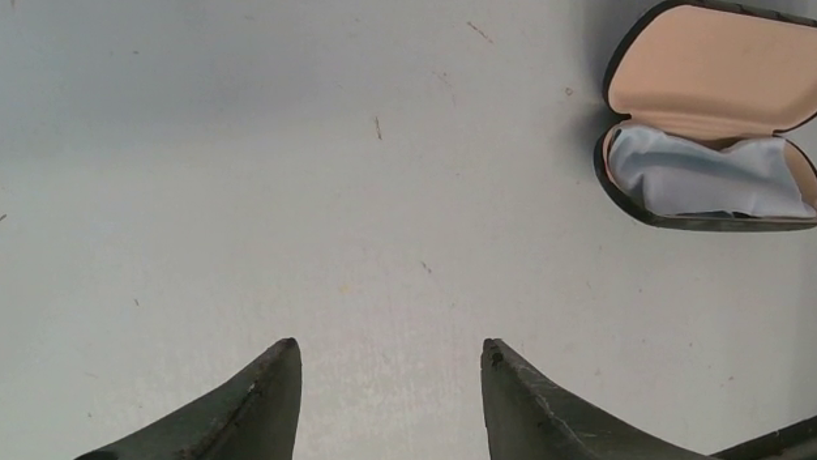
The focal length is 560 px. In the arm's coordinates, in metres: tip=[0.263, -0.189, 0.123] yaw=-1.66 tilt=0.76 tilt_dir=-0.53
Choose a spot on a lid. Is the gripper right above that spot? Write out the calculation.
Lid: at (724, 69)
Spot straight below the gripper: (296, 278)
Error right in the image ≈ 0.230 m
Error up in the image ≈ 0.100 m
Image right, in the arm's axes = (cos(yaw), sin(yaw)) = (cos(-1.66), sin(-1.66)) = (-0.089, -0.996)
Image up, in the arm's axes = (-sin(yaw), cos(yaw)) = (0.996, -0.089)
Move = error right × image right + error up × image up = 0.230 × (-0.089, -0.996) + 0.100 × (0.996, -0.089) = (0.079, -0.238) m
New position = tip + move = (0.263, -0.189) + (0.079, -0.238) = (0.342, -0.427) m
Distance to move = √(0.079² + (-0.238)²) = 0.251 m
Lined up (within 0.02 m)? 0.251 ≥ 0.02, so no
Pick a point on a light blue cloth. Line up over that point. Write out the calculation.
Light blue cloth: at (679, 177)
Spot straight below the gripper: (296, 278)
Error right in the image ≈ 0.194 m
Error up in the image ≈ 0.043 m
Image right, in the arm's axes = (cos(yaw), sin(yaw)) = (cos(-1.66), sin(-1.66)) = (-0.089, -0.996)
Image up, in the arm's axes = (-sin(yaw), cos(yaw)) = (0.996, -0.089)
Move = error right × image right + error up × image up = 0.194 × (-0.089, -0.996) + 0.043 × (0.996, -0.089) = (0.026, -0.197) m
New position = tip + move = (0.263, -0.189) + (0.026, -0.197) = (0.289, -0.386) m
Distance to move = √(0.026² + (-0.197)²) = 0.199 m
Lined up to begin with (within 0.02 m)? 0.199 ≥ 0.02, so no
